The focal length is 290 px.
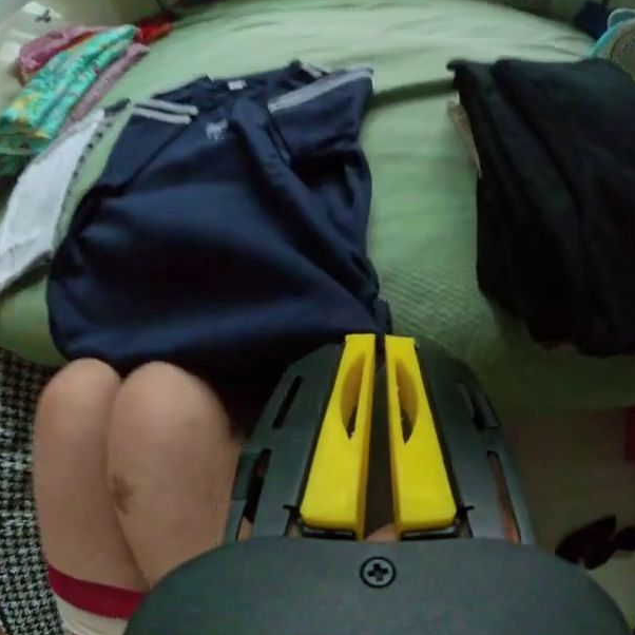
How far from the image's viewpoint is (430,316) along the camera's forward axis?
238 mm

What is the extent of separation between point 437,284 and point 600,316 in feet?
0.467

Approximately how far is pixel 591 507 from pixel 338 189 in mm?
956

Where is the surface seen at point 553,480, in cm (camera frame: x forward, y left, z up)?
(50.3, -58.1, -41.3)

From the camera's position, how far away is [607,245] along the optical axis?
0.381 ft

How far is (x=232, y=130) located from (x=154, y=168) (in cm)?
12.1

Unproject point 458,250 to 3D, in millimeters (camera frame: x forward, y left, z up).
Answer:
(247, -127, 65)

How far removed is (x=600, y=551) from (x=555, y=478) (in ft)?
1.027

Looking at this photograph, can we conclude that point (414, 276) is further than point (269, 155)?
No

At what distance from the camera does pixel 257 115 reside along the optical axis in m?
0.360

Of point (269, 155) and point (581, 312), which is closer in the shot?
point (581, 312)

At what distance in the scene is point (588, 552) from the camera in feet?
1.274

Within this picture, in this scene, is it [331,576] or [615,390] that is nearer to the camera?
[331,576]

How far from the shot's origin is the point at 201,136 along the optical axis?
0.372 m

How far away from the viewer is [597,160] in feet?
0.430

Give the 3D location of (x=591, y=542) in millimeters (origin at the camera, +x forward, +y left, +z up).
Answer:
(397, -707, -612)

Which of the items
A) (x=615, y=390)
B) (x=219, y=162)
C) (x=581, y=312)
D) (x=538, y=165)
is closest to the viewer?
(x=581, y=312)

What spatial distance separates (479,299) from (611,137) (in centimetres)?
18.3

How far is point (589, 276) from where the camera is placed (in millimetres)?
119

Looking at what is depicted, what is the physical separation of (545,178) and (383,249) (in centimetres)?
15.0

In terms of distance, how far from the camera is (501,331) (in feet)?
0.729

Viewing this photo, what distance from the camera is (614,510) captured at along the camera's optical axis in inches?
16.15

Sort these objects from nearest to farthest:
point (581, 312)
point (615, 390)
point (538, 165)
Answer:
point (581, 312) < point (538, 165) < point (615, 390)
